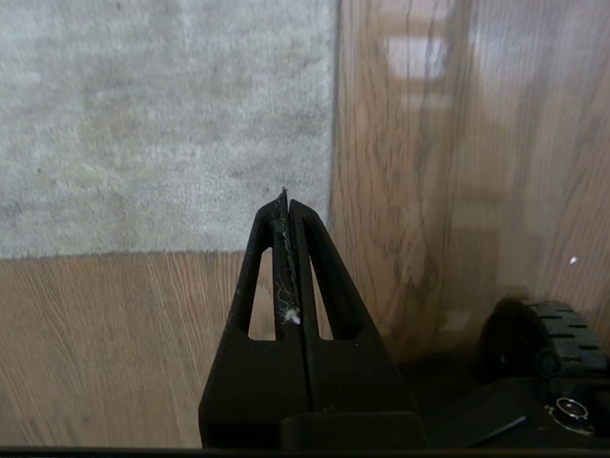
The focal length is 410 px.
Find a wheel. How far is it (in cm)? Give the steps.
Pixel: (539, 342)
Edge pixels: (479, 339), (598, 338)
Size in pixels = sqrt((598 - 479)^2 + (339 - 338)^2) = 119 px
Actual size: about 13.3 cm
Distance = focal length * actual size / size in pixels = 410 * 13.3 / 119 = 45.8 cm
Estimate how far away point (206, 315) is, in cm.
56.0
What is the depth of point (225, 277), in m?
0.536
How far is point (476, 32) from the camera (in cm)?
41.6
